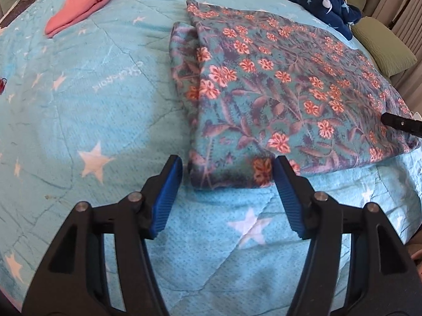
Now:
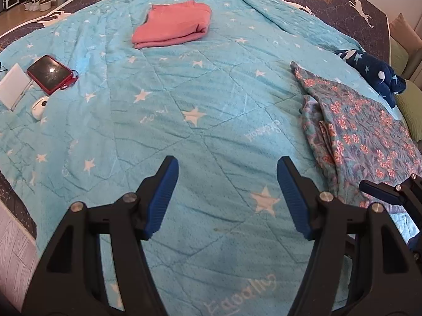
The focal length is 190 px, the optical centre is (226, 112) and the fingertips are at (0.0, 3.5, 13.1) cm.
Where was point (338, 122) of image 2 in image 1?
[232, 46]
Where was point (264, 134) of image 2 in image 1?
[114, 81]
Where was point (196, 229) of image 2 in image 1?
[34, 195]
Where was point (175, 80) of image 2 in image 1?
[61, 54]
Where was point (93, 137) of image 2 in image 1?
[6, 131]
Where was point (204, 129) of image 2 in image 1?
[61, 92]
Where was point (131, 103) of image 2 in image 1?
[29, 90]
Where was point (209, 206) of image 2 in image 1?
[45, 172]
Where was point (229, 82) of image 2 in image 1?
[102, 38]
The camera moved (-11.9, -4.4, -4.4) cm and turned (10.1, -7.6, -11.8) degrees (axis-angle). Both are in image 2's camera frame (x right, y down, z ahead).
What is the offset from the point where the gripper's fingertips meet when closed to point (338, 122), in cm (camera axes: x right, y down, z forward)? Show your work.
Match in image 1: (232, 46)
Lens distortion: too large to triangulate
Estimated depth ≈ 24.2 cm
Right of the camera ≈ 16.1 cm
Down from the camera ≈ 1.4 cm
Offset = (right, down, depth) - fingertips = (16.1, 1.4, 24.2) - (0.0, 3.5, 13.1) = (16.1, -2.1, 11.1) cm
Between the fingers? no
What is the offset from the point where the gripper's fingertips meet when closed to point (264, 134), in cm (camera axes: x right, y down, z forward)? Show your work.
Match in image 1: (114, 81)
Lens distortion: too large to triangulate
Estimated depth ≈ 21.3 cm
Right of the camera = (x - centre x) * depth / focal length = (264 - 226) * 21.3 / 190 = 4.3 cm
Down from the camera = (y - centre y) * depth / focal length = (134 - 112) * 21.3 / 190 = 2.5 cm
Offset = (right, down, depth) - fingertips = (4.3, 2.5, 21.3) - (0.0, 3.5, 13.1) = (4.3, -1.0, 8.2) cm
Between the fingers? no
